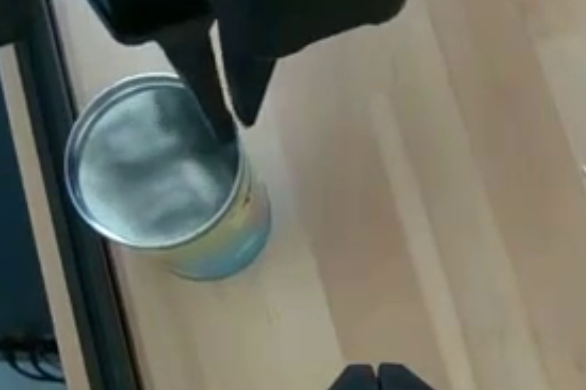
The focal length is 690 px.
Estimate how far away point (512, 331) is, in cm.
34.0
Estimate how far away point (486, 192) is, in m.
0.35
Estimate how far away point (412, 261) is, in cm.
34.8
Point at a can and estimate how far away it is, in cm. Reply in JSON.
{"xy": [165, 188], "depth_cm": 26.3}
